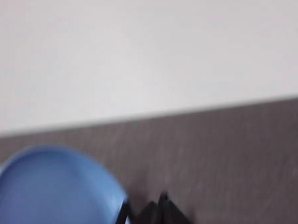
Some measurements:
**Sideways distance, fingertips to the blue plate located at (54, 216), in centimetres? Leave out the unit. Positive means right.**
-12.3

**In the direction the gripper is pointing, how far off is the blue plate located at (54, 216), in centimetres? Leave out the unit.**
19.2

